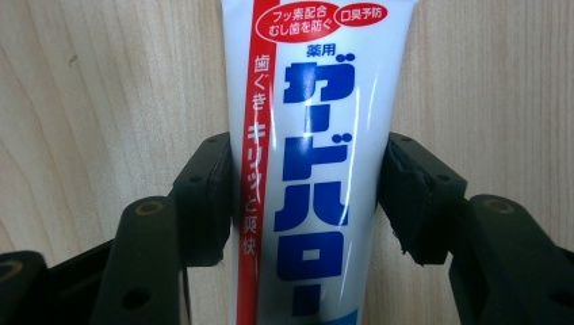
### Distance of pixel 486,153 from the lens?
4.2 in

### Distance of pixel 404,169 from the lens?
3.1 in

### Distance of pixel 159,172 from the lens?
4.2 in

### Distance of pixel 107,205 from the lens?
4.3 in

